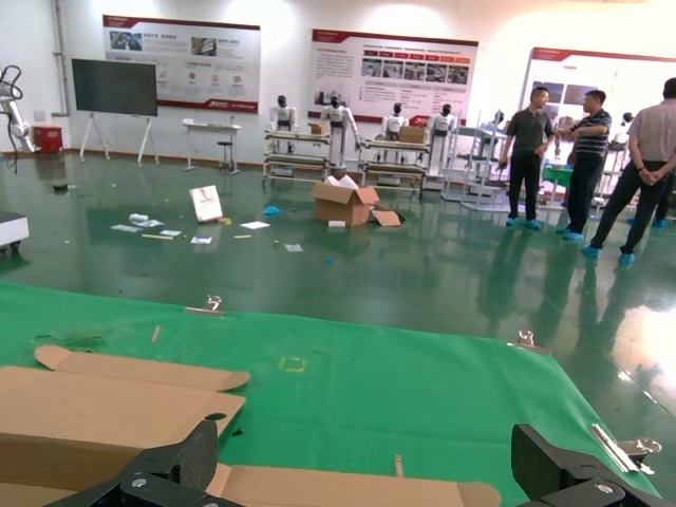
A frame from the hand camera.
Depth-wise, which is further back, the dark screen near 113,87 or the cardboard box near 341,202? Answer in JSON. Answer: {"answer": "dark screen"}
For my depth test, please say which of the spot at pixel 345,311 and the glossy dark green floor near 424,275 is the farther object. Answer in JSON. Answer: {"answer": "glossy dark green floor near 424,275"}
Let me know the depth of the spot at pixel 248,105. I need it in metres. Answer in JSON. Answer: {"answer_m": 6.22}
